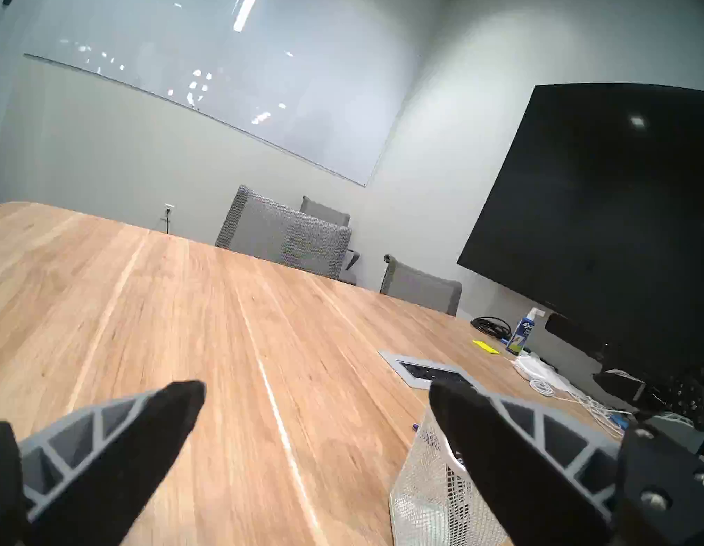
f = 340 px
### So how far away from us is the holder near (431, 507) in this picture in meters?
0.24m

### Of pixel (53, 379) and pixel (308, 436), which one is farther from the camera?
pixel (308, 436)

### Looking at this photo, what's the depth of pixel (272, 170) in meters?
2.57m

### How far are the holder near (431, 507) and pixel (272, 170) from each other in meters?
2.61m

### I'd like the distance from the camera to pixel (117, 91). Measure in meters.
1.96m

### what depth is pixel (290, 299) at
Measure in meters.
0.75m

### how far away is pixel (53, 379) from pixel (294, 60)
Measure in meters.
2.71m

